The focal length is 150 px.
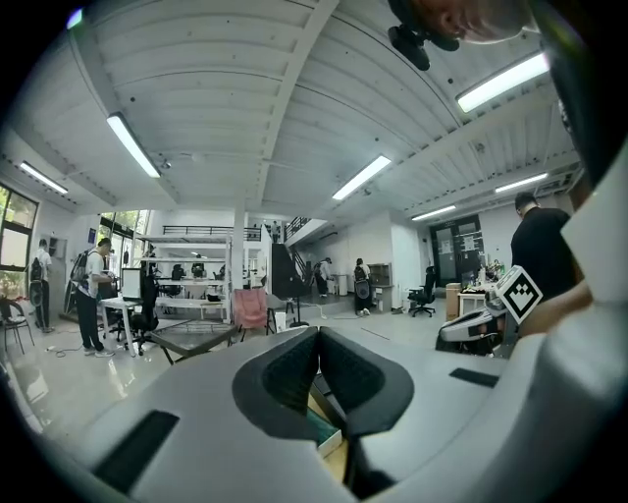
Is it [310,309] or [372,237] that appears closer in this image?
[310,309]

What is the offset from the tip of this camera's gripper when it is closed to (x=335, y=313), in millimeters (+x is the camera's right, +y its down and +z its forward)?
(502, 1636, 3783)

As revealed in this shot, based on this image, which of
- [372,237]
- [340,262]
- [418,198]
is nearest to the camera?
[418,198]

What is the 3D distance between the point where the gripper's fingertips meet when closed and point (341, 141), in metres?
2.310

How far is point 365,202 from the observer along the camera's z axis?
11.975 ft

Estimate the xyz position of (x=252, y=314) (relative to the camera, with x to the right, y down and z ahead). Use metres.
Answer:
(-1.216, 1.190, 2.584)

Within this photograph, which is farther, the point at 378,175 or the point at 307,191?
the point at 307,191

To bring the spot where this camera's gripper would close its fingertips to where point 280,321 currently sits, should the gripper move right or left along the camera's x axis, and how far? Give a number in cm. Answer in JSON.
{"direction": "left", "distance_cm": 28.6}

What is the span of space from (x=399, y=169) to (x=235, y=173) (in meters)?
2.903

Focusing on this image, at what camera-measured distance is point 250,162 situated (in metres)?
2.061

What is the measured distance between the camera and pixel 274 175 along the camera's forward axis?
2.453 meters

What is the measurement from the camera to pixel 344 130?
1.556 metres

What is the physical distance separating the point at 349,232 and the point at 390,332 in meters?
3.447

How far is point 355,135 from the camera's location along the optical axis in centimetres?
162.7

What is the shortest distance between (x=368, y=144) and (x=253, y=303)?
3.433m

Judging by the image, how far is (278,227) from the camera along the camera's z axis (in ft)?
26.987

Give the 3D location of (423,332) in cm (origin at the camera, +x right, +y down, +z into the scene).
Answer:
(193.6, 145.3, 215.9)

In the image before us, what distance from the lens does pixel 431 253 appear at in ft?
15.308

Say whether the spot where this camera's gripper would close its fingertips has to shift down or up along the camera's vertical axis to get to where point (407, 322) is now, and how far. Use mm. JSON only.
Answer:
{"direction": "down", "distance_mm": 1462}

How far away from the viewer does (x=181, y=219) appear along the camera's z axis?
6436 mm

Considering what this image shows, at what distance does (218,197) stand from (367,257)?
14.392ft

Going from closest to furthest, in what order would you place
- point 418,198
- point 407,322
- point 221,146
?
1. point 221,146
2. point 407,322
3. point 418,198

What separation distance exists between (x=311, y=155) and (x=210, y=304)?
305.0cm

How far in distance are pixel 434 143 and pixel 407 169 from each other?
631 millimetres

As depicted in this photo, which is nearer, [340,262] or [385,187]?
[385,187]

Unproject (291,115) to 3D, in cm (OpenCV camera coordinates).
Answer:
(-28.1, -156.6, 132.8)

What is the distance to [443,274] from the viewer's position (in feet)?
14.508
